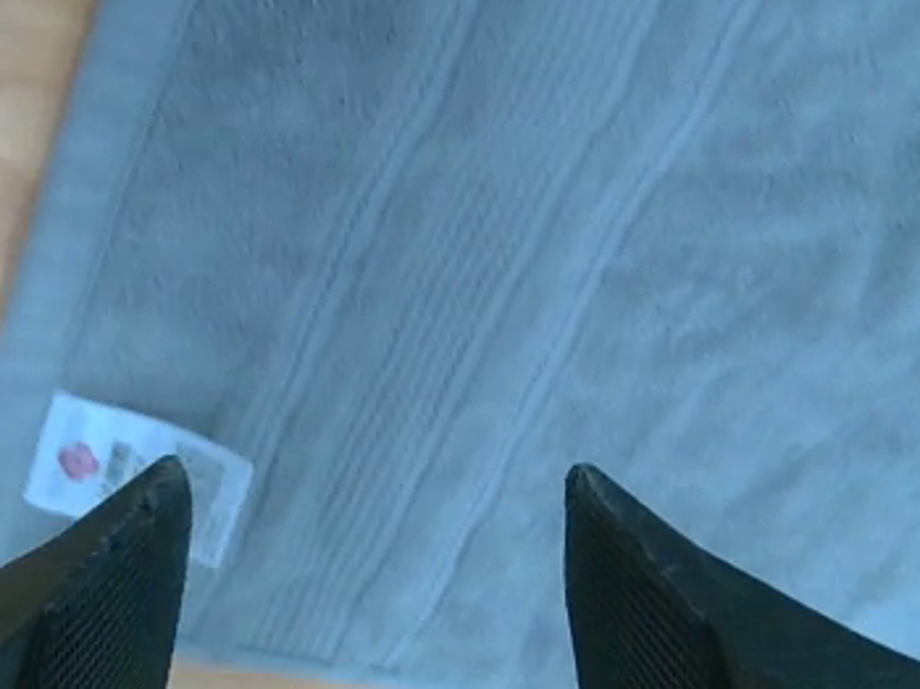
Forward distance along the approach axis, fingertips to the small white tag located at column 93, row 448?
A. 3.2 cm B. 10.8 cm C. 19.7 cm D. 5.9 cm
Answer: D. 5.9 cm
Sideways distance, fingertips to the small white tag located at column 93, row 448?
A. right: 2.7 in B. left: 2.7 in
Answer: B. left: 2.7 in
